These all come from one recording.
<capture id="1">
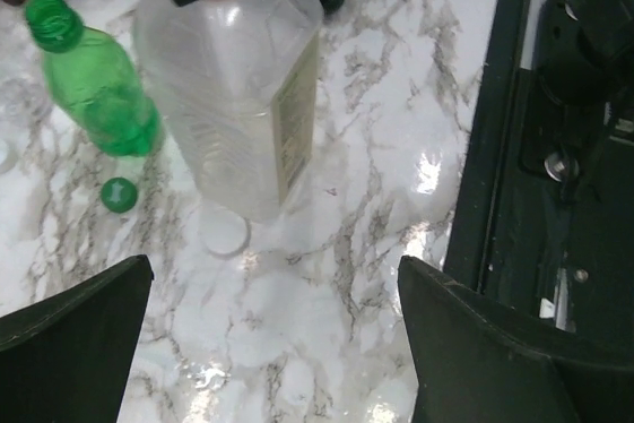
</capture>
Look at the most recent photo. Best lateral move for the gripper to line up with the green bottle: left.
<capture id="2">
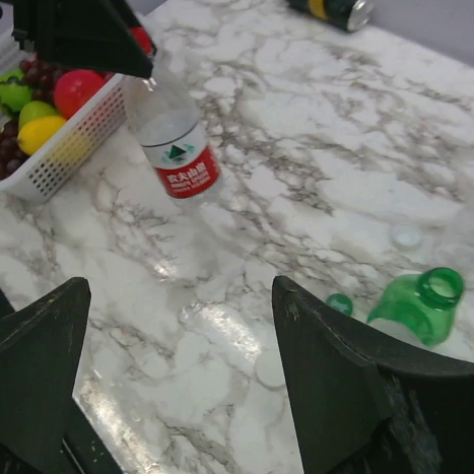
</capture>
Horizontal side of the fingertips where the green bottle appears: right
